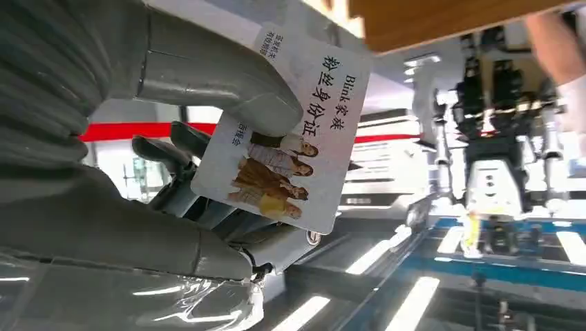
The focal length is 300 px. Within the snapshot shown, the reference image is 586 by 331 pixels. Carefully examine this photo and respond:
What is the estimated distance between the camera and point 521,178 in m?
2.111

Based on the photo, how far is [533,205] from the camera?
2147 mm

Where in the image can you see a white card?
(290, 138)
